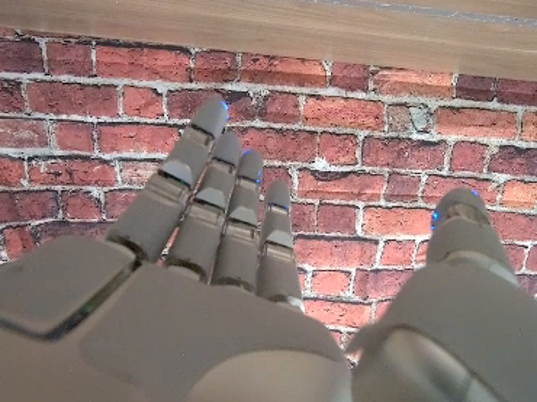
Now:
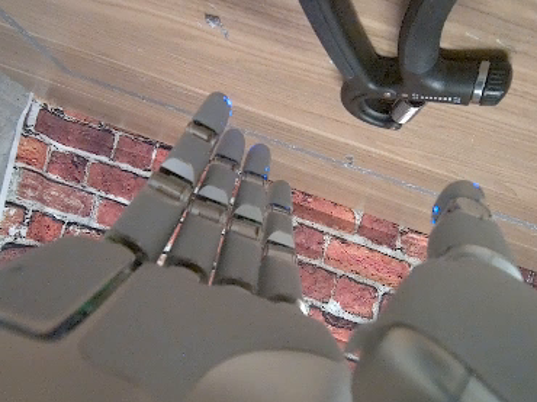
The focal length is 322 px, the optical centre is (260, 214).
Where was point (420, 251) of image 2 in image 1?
[392, 88]
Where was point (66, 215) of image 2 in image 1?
[22, 151]
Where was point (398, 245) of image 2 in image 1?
[371, 87]
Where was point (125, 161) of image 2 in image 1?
[64, 72]
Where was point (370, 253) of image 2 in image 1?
[345, 102]
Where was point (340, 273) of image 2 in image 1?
[320, 130]
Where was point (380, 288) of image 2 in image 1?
[360, 133]
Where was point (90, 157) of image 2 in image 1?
[22, 78]
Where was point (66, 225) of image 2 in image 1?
[27, 161]
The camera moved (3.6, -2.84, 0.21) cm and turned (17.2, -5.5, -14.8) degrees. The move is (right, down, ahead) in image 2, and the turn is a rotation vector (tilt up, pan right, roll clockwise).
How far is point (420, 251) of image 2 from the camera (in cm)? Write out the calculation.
Match in image 1: (392, 88)
Lens distortion: small, but non-square pixels can throw off triangulation
Depth by eye ≈ 67.5 cm
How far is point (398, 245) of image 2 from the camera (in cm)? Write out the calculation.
Match in image 1: (371, 87)
Lens distortion: small, but non-square pixels can throw off triangulation
Depth by eye ≈ 67.8 cm
